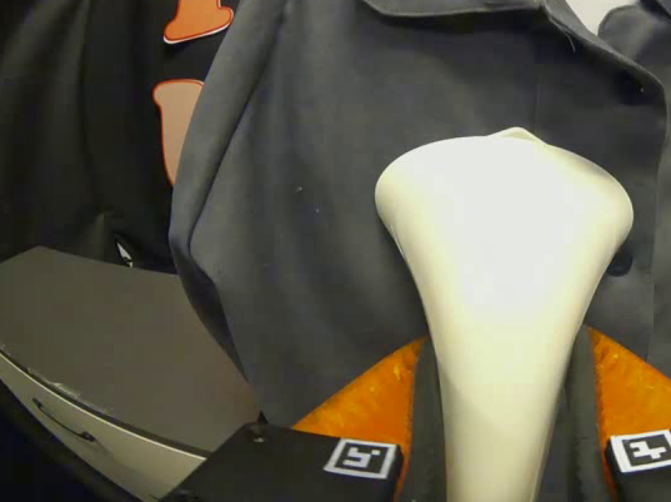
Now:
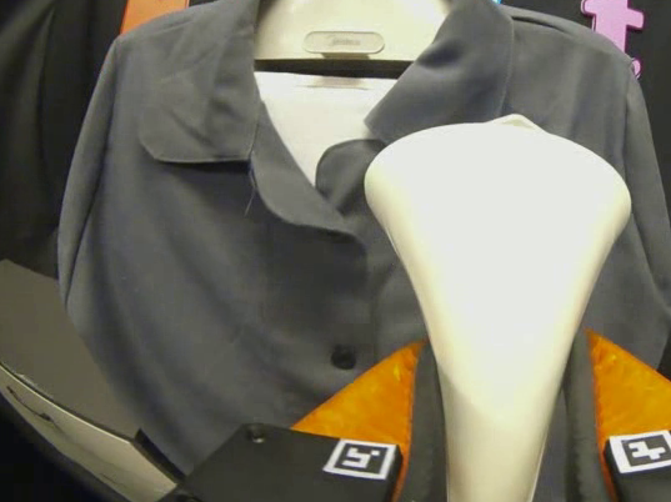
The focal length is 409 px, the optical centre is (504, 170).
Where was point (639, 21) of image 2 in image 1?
out of view
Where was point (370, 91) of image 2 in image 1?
out of view
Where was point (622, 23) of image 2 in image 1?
out of view
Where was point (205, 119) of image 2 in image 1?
out of view
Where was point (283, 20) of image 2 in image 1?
out of view
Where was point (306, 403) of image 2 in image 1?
hidden
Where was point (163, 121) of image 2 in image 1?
out of view
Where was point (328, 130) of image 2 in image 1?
out of view
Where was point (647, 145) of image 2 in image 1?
out of view
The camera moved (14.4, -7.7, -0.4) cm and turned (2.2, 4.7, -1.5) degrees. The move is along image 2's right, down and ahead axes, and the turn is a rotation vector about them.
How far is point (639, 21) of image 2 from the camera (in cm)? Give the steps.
In image 1: out of view, so can't triangulate
Estimated depth ≈ 97.6 cm
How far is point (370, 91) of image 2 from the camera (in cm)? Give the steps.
In image 1: out of view, so can't triangulate
Estimated depth ≈ 23.6 cm
